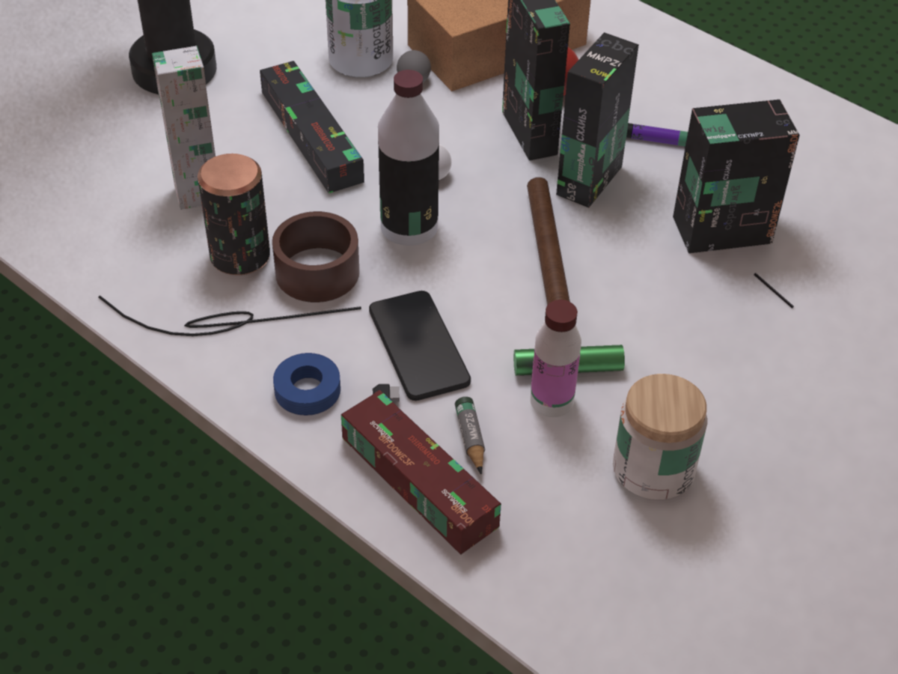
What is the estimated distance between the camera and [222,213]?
56.84 inches

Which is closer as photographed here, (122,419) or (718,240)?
(718,240)

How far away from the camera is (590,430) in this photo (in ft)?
4.510

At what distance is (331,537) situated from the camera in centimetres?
212.6

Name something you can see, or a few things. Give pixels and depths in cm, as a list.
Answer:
- marker (471,430): 134.7 cm
- box (420,472): 128.8 cm

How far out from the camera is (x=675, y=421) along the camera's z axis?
1254 mm

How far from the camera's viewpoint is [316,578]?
207.5 centimetres

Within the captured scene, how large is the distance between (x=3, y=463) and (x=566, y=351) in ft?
4.018

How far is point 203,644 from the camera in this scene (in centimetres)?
199.7

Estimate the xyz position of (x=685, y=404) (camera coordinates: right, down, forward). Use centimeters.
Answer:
(21.5, 6.1, 126.8)

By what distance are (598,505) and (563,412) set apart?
0.113m

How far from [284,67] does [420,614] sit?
0.818 meters

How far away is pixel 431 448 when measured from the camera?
4.286 feet

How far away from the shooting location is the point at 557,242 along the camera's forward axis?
152.5 centimetres

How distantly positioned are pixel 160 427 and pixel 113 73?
2.300 ft

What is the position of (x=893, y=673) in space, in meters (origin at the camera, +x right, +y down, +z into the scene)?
(0.380, 0.288, 1.197)

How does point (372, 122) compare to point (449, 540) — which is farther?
point (372, 122)

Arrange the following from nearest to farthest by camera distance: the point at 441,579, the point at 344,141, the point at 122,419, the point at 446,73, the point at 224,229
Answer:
the point at 441,579 → the point at 224,229 → the point at 344,141 → the point at 446,73 → the point at 122,419
